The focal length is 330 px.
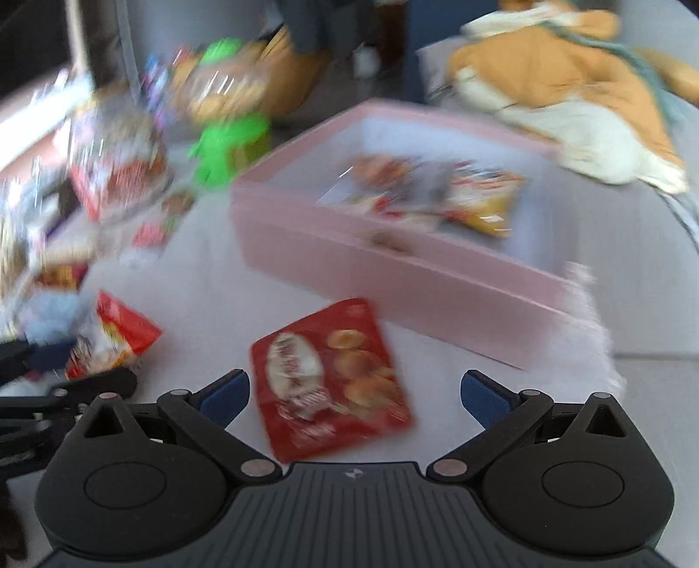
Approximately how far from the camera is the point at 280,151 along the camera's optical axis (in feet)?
0.71

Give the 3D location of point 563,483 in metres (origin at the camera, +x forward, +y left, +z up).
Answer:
(0.045, -0.040, -0.036)

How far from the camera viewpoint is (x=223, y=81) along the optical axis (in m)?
0.24

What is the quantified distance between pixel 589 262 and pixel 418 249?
350 millimetres

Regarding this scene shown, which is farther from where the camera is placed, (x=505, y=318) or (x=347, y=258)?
(x=347, y=258)

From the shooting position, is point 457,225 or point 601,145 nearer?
point 457,225

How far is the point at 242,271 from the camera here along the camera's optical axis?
22.4cm

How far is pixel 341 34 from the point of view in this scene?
37.58 inches

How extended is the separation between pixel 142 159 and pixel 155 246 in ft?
0.37

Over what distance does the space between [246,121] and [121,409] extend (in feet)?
0.98

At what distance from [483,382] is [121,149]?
36.2 centimetres

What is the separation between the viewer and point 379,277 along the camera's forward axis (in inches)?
6.74

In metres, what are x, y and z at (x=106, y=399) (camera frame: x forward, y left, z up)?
(0.072, 0.073, -0.030)

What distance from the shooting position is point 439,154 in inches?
11.41

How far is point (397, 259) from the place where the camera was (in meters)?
0.16

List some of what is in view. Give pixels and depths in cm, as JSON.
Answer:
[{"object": "red packet", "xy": [332, 380], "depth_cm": 15.1}]

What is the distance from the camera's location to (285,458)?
0.422 ft

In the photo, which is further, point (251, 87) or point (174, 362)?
point (251, 87)
